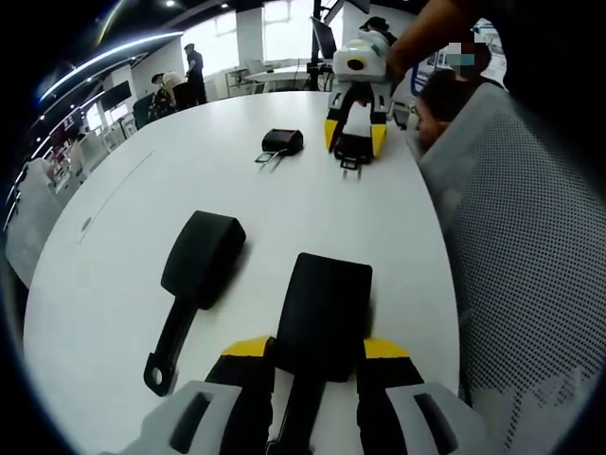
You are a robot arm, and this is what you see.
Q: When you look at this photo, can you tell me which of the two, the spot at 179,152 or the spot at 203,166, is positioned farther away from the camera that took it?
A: spot at 179,152
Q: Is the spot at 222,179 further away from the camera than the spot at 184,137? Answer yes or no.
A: No.
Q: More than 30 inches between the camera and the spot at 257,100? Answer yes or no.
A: No.
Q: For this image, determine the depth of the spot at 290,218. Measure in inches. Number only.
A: 7.3
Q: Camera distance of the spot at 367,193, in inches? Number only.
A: 8.2
